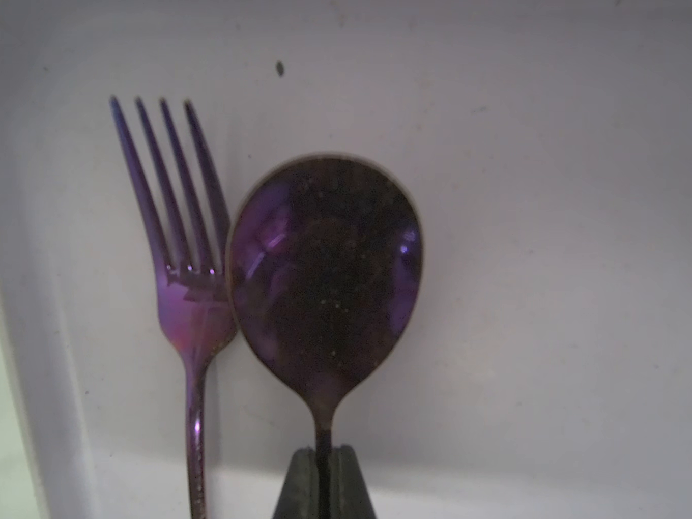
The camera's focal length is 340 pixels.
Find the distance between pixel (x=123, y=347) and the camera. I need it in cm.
9.9cm
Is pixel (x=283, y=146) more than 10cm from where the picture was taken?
no
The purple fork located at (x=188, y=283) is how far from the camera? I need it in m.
0.088m
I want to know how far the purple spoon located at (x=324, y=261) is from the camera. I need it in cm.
7.4cm
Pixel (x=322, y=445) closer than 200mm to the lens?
yes
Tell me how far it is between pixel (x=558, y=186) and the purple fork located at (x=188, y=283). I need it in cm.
9.5cm
